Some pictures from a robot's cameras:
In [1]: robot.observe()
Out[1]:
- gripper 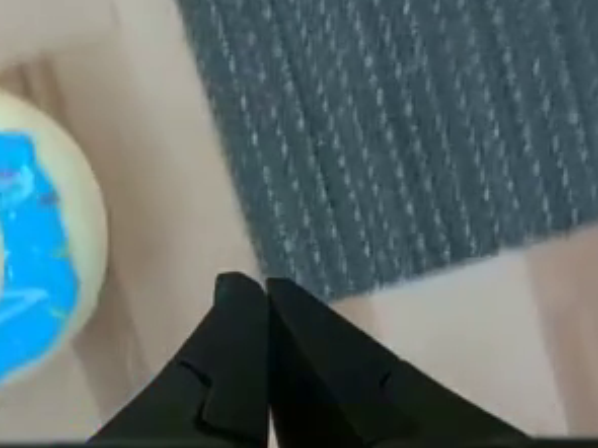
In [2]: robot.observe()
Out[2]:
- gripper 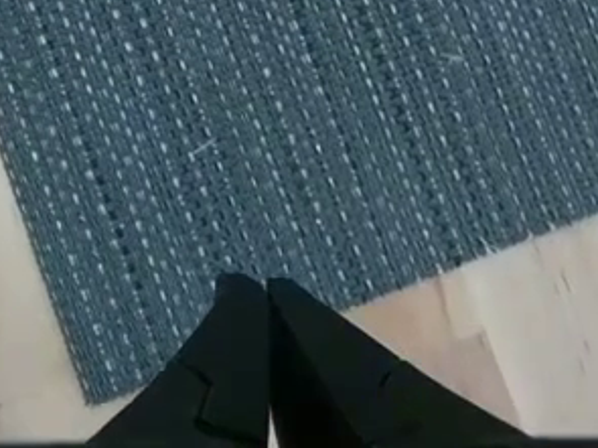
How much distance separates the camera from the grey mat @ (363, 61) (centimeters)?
19.9 centimetres
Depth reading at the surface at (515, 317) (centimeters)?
20.7 centimetres
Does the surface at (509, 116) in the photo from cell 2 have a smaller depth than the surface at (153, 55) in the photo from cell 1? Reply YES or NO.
NO
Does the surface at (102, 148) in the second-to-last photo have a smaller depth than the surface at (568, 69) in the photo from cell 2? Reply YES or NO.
YES
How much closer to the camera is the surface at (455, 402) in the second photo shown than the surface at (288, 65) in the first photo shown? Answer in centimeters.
11.1 centimetres
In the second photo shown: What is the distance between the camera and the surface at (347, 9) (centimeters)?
19.8 centimetres
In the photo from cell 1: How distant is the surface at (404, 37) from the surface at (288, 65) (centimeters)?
3.2 centimetres
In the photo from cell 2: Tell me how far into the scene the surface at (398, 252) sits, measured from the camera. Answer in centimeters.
20.0 centimetres
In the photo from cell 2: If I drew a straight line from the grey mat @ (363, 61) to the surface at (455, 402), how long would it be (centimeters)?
14.5 centimetres
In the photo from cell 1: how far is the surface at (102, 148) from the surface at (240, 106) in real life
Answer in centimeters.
4.1 centimetres
